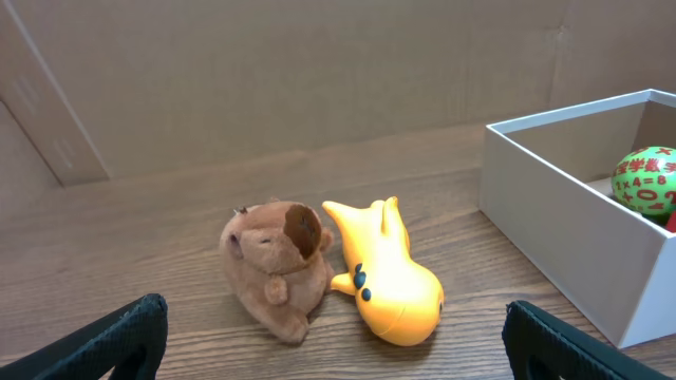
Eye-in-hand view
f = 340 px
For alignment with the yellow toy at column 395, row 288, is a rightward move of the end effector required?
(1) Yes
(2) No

(1)

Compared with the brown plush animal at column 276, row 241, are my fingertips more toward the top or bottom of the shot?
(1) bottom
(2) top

(1)

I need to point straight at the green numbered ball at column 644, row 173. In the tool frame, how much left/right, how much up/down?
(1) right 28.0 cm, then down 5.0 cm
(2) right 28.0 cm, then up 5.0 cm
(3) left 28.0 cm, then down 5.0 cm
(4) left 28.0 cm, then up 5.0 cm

(1)

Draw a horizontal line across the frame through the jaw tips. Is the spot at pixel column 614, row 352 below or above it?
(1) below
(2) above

(1)

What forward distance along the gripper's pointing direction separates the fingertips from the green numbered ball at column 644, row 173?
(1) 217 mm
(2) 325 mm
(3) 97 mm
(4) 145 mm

(1)

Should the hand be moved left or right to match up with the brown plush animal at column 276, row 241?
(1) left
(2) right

(1)

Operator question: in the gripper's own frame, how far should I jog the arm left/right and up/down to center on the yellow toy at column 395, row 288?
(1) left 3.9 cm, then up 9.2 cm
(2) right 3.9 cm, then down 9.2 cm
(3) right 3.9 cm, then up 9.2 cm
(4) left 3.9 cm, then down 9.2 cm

(2)

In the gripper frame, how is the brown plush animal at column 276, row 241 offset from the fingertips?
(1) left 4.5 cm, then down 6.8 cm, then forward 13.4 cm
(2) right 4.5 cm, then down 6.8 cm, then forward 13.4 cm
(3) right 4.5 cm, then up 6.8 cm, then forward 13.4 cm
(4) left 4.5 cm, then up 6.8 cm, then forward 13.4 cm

(1)

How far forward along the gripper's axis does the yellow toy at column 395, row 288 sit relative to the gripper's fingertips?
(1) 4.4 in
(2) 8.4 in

(1)

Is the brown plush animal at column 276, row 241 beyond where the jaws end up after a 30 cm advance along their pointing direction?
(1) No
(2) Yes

(1)

